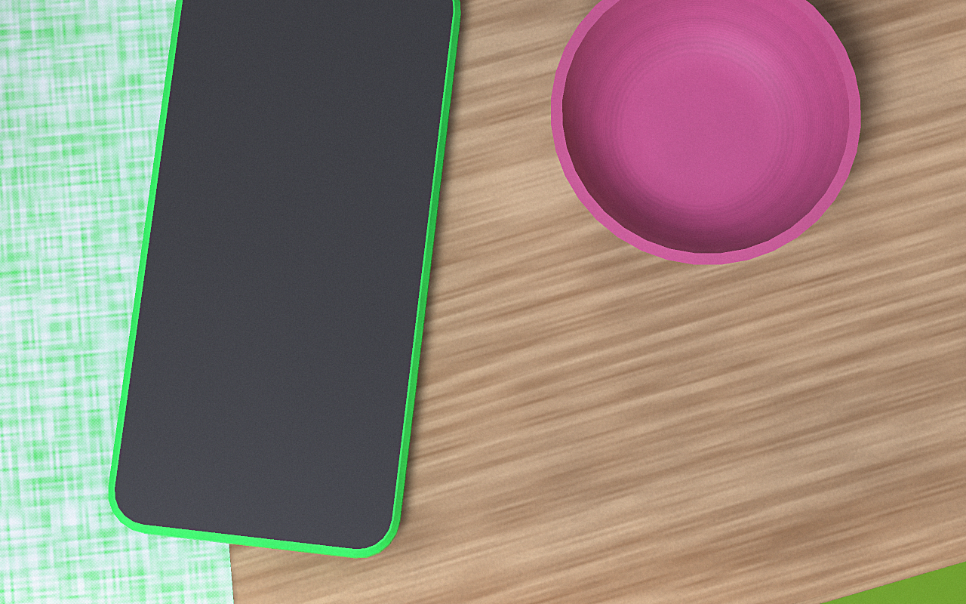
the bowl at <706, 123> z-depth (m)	0.67
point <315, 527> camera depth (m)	0.64
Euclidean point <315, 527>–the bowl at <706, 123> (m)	0.15
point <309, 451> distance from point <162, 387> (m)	0.04
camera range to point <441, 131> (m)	0.66
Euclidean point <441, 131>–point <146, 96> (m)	0.08
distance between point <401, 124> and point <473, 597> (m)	0.13
